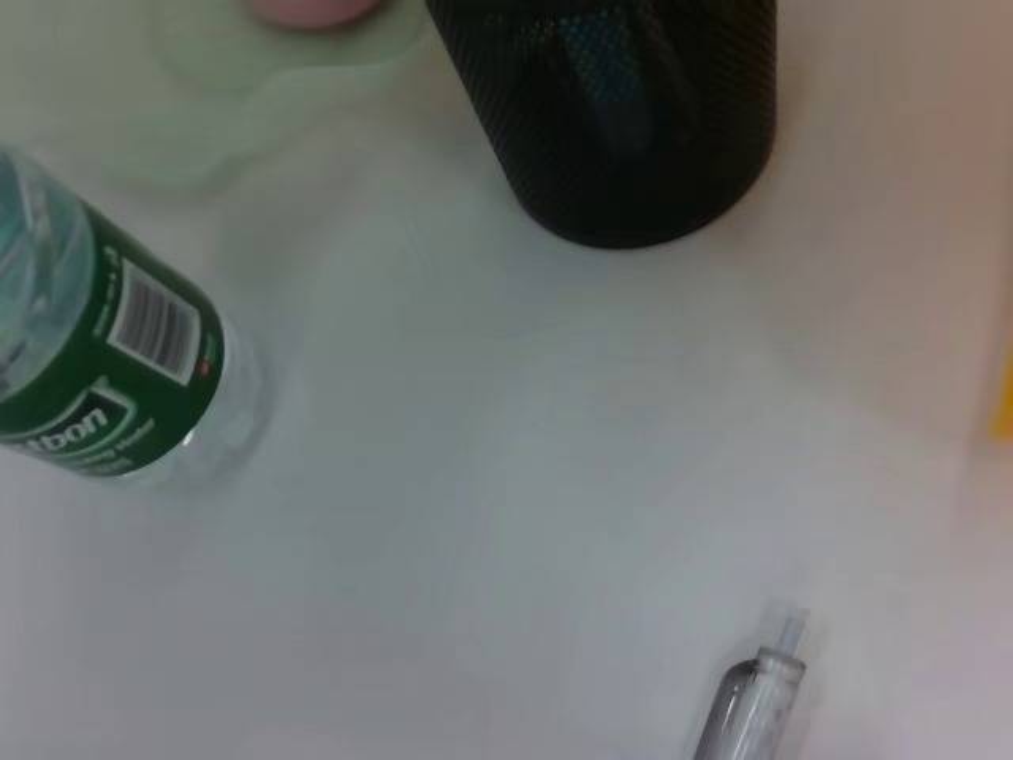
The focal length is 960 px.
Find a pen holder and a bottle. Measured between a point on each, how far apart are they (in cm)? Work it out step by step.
Pen holder: at (627, 111), depth ≈ 22.0 cm
Bottle: at (132, 383), depth ≈ 23.1 cm
Gap in the image plane ≈ 13.3 cm
Depth gap = 23.1 - 22.0 = 1.1 cm
Distance = √(gap in the image plane² + depth gap²) = √(13.3² + 1.1²) = 13.3 cm
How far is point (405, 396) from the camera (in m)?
0.274
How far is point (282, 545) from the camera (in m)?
0.268
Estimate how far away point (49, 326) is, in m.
0.206
